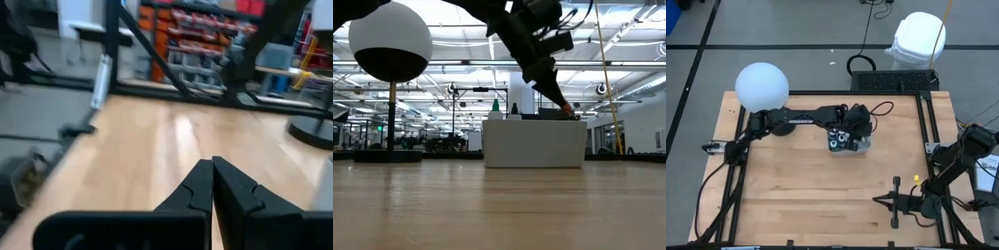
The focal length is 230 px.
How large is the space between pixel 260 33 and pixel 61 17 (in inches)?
188.51

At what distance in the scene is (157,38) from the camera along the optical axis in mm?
2252

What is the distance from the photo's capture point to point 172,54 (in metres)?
2.151

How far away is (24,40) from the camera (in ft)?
1.952

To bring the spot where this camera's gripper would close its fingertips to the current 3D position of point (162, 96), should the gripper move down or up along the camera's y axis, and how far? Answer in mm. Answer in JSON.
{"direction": "up", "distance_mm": 102}

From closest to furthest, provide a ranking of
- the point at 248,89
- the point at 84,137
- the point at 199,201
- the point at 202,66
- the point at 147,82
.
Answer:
the point at 199,201
the point at 84,137
the point at 248,89
the point at 147,82
the point at 202,66

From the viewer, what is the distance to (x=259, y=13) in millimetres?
1828

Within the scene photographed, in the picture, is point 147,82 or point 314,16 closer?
point 314,16

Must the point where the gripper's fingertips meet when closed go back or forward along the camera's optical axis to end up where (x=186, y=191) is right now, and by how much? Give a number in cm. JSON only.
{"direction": "back", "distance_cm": 3.8}

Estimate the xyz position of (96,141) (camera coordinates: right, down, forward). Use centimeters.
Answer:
(-12.7, 3.0, 42.5)

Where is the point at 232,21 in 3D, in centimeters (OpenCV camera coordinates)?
(57.6, -91.0, 191.1)

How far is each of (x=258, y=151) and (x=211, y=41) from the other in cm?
176.3

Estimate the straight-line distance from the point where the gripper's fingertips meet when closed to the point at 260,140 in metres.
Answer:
0.439

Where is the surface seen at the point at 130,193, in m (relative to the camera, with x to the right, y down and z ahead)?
(-0.048, 0.093, 0.312)

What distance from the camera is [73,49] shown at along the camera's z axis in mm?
4172

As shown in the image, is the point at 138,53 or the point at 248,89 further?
the point at 138,53

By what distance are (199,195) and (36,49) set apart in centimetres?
70.5

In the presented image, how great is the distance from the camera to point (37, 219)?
0.262m

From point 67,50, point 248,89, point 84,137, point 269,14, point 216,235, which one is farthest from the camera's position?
point 67,50

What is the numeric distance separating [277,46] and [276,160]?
1.918m

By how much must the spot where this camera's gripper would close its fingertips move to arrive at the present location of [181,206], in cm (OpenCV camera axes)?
(-1.8, 0.3, -4.7)

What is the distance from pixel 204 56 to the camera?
206.2 cm

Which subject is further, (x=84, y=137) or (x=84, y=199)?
(x=84, y=137)

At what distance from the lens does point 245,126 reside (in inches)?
22.05

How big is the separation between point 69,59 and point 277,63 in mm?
3139

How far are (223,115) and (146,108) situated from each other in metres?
0.213

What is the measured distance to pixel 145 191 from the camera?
319 mm
